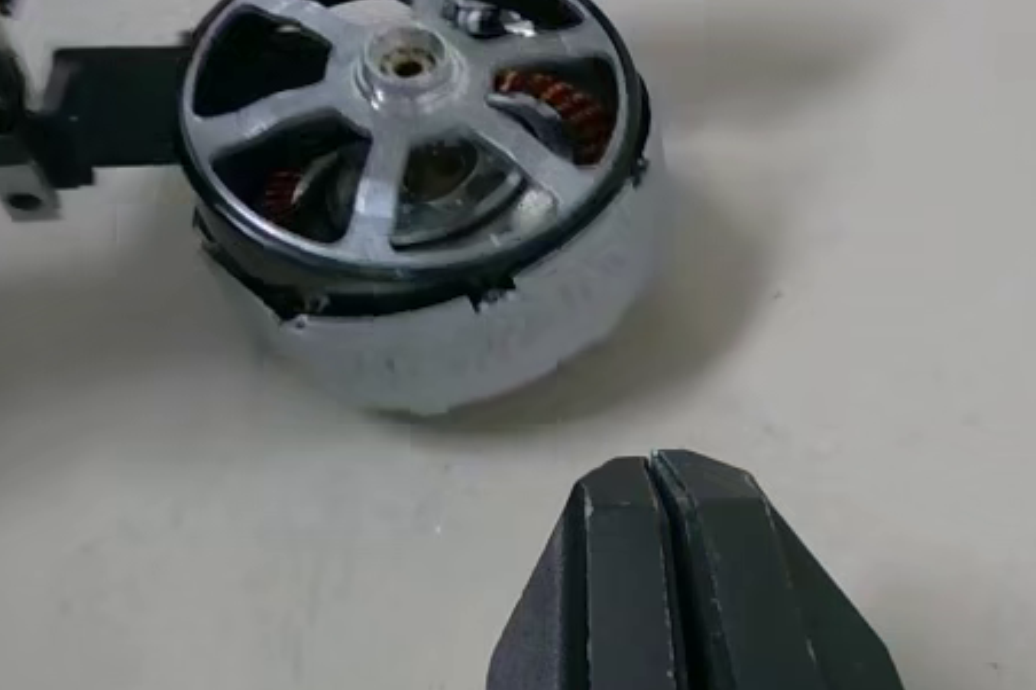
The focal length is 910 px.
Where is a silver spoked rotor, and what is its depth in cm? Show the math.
Location: (411, 111)
Edge pixels: (179, 108), (645, 108)
Size in the image = 645 − 179 = 466 px
Real size ≈ 8.1 cm
Distance from the camera = focal length × real size ÷ size in the image = 910 × 8.1 ÷ 466 = 15.8 cm
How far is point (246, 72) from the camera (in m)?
0.167
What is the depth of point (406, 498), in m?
0.171
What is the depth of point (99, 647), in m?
0.155
